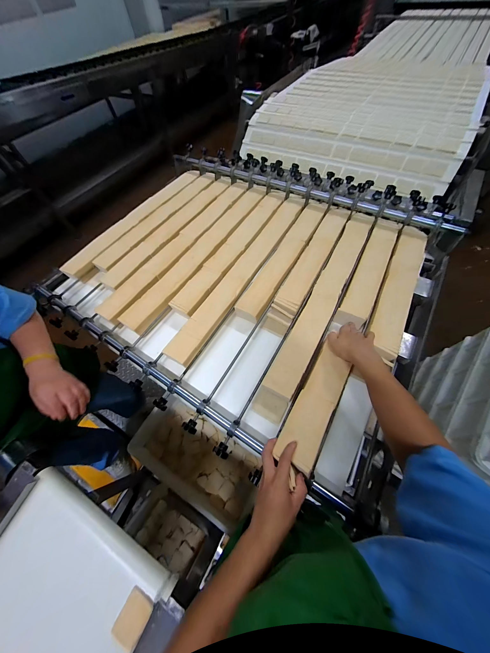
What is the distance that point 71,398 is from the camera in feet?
1.56

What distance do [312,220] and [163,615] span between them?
1.09 meters

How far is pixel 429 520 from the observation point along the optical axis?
0.24 m

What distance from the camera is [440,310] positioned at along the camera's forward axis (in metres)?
1.24

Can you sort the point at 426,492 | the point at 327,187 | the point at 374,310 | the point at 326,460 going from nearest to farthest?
the point at 426,492 < the point at 326,460 < the point at 374,310 < the point at 327,187

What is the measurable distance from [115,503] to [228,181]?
5.806 ft

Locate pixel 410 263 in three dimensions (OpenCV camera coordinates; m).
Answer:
(0.495, -0.190, 0.636)

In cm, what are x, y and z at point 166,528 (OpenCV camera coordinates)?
(-43.0, 111.5, 117.2)

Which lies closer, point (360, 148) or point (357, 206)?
point (357, 206)

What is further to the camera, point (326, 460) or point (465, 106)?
point (465, 106)

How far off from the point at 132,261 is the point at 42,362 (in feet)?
1.44

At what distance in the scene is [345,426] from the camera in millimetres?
520

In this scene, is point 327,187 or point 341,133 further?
point 341,133

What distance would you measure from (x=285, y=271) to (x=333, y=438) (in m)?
0.48

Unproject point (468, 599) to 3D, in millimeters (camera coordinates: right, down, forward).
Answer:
(181, 220, 172)

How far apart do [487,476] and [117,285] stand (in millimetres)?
1248

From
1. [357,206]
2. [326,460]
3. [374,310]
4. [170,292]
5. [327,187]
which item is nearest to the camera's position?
[326,460]

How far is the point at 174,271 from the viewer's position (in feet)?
2.38

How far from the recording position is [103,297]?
0.77 meters

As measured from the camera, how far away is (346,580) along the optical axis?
8.43 inches

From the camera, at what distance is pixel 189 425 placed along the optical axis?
0.49 meters

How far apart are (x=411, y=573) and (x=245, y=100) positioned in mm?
2008

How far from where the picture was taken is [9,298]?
0.50 meters
